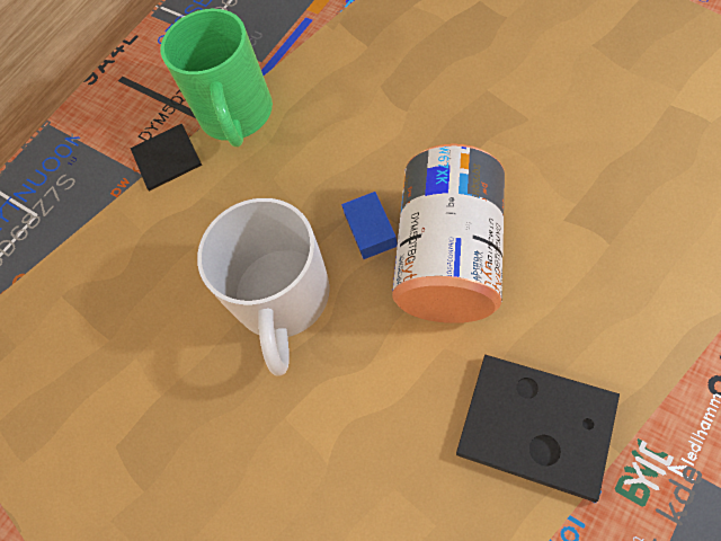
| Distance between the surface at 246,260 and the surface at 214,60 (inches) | 7.8 inches |
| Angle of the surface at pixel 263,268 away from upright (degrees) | 90 deg |
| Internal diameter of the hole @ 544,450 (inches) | 0.8 inches |
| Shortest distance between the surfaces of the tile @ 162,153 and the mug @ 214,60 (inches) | 0.5 inches |
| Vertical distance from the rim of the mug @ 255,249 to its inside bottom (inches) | 2.8 inches |
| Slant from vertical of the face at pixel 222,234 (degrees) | 1 deg |
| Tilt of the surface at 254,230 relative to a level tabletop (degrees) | 88 deg |
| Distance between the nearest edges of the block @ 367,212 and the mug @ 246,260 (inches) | 1.2 inches |
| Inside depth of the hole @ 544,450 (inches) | 0.2 inches |
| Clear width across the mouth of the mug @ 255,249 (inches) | 3.0 inches |
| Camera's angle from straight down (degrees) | 27 deg |
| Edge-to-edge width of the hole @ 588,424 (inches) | 0.3 inches |
